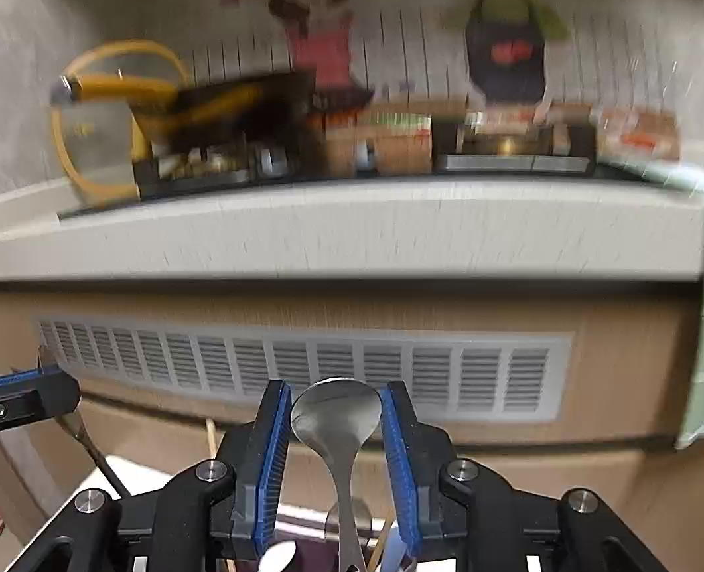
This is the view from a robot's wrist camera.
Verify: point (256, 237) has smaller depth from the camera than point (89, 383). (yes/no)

Yes.

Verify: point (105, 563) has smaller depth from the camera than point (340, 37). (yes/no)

Yes.

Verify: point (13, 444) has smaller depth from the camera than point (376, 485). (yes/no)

No.

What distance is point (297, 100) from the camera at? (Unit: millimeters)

564mm.

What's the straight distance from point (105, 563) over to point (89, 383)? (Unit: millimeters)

454mm.

